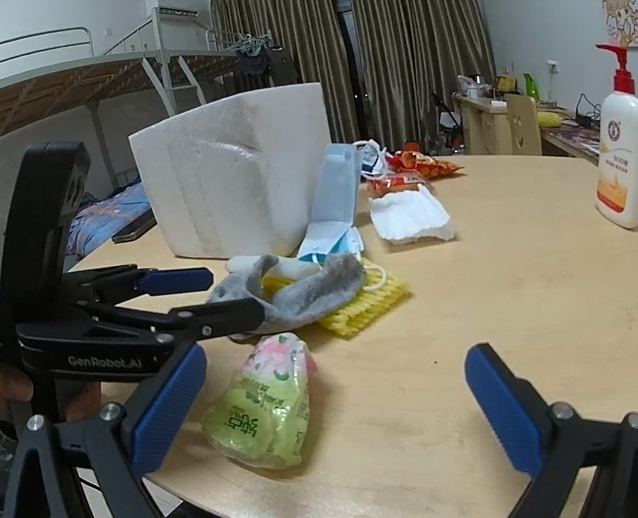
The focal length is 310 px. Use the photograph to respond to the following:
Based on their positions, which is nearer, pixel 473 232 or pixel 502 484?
pixel 502 484

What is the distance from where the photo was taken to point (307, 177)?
318 millimetres

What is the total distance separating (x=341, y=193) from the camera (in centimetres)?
31.5

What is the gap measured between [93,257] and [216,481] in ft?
1.655

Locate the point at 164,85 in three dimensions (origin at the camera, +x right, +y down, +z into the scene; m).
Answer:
(-1.029, -1.127, 1.633)

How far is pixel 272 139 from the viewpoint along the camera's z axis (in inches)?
10.20

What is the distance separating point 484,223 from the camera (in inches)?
11.26

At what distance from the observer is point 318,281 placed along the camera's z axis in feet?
0.656

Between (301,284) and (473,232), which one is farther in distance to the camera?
(473,232)

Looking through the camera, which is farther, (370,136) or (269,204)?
(370,136)

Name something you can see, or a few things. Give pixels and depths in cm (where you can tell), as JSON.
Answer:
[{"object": "lotion pump bottle", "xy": [621, 162]}, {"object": "green tissue pack", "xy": [262, 411], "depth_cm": 12.2}, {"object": "phone", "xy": [133, 225], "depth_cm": 50.4}, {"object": "yellow knitted cloth", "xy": [364, 302], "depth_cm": 20.0}]

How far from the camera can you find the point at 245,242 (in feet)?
0.981

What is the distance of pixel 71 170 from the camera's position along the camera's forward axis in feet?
0.324

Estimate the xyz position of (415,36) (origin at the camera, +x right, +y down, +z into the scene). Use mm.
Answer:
(1041, -2476, 2699)

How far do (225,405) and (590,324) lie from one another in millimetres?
224

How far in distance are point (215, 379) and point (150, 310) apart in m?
0.132

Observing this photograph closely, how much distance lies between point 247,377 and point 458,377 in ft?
0.362

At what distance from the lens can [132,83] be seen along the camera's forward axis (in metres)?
1.974
